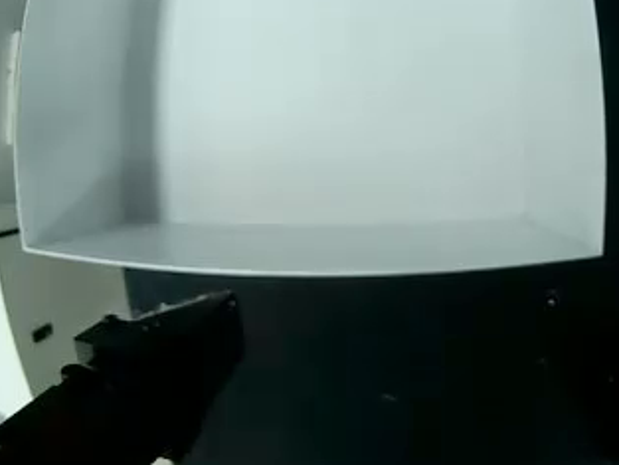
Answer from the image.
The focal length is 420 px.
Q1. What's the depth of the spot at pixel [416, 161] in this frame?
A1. 32.9 cm

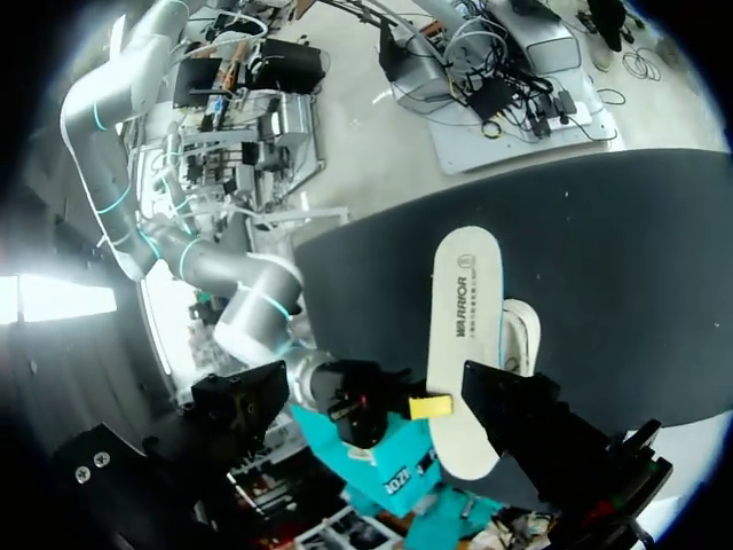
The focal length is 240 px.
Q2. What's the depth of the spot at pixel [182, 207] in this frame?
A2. 95.1 cm

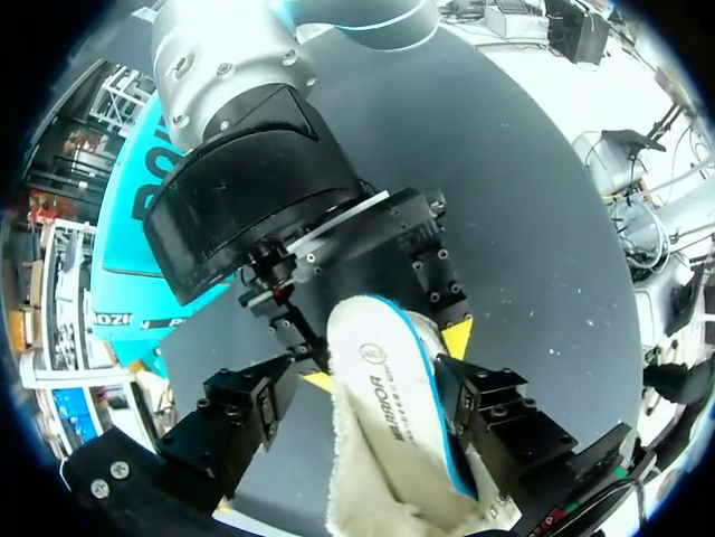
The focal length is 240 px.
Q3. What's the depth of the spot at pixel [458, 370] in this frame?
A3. 8.2 cm

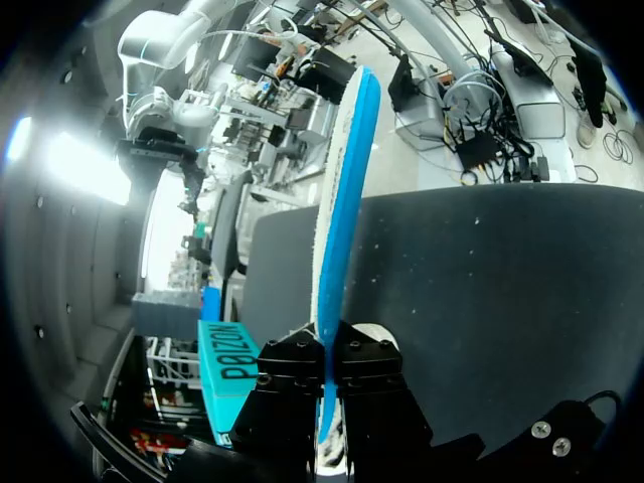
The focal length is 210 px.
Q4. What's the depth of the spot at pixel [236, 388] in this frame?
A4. 30.9 cm

